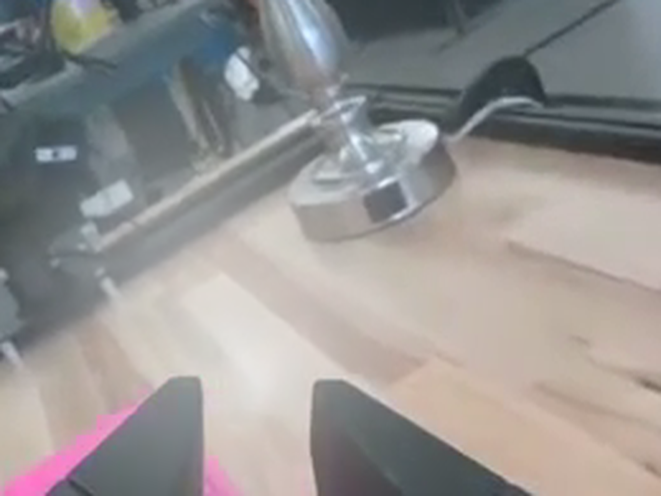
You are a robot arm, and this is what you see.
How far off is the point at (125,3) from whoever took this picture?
about 164.8 cm
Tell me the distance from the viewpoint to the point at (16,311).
about 73.6 cm
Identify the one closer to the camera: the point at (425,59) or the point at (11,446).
the point at (11,446)
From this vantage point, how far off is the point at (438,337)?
about 46.5 cm
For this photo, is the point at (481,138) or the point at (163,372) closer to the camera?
the point at (163,372)
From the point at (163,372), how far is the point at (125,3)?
about 126.9 cm
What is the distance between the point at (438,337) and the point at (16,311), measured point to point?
about 44.1 cm
